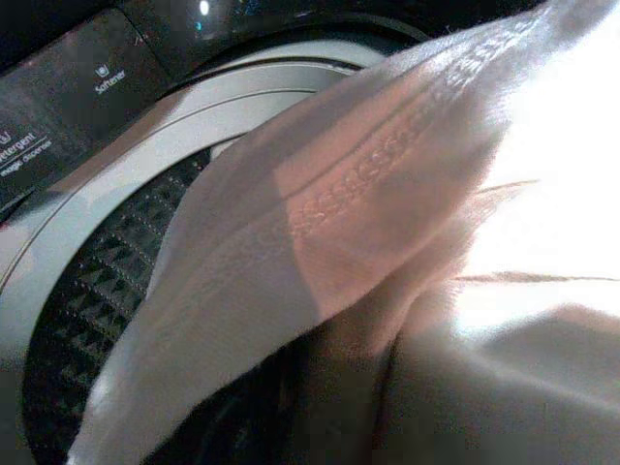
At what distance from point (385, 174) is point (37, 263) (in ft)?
1.259

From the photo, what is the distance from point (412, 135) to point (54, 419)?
435mm

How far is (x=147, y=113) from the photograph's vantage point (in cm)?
34.2

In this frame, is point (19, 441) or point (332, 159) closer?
point (332, 159)

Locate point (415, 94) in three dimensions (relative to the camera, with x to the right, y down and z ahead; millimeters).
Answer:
(18, -25, 70)

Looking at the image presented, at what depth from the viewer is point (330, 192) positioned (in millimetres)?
65

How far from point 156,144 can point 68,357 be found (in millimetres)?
225

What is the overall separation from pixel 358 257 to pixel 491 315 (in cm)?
3.1

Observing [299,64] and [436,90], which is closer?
[436,90]

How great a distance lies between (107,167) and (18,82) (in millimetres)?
110

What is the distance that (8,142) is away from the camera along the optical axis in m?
0.262

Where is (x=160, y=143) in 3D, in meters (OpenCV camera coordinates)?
(-0.145, -0.084, 0.373)

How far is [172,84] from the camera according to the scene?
1.052 feet

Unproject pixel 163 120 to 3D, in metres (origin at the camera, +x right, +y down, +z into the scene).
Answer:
(-0.137, -0.102, 0.359)

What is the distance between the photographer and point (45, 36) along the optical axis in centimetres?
24.7

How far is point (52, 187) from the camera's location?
0.331 metres

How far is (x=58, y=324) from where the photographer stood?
38.0 centimetres

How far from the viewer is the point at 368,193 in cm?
6.7

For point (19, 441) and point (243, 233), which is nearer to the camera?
point (243, 233)

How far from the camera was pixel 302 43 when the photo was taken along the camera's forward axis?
0.341 metres

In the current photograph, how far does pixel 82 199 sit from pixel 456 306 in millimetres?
371
